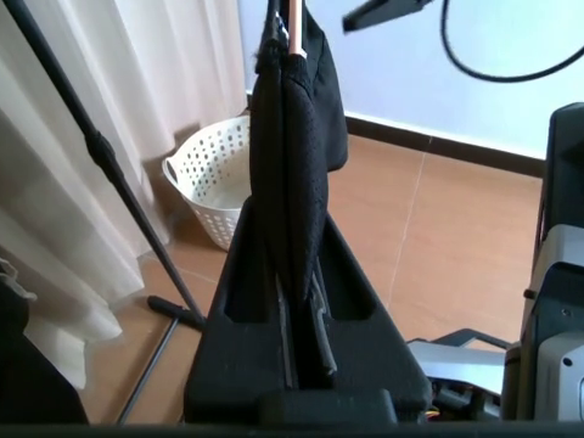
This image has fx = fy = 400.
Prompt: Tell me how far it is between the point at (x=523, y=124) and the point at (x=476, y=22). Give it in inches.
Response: 16.4

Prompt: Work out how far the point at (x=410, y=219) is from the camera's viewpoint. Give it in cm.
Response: 145.1

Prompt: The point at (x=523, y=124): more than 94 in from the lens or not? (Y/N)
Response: N

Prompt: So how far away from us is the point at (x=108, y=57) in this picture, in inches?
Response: 34.9

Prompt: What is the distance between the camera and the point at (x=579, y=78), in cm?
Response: 122.2

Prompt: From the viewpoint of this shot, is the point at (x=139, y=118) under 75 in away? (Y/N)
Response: Y

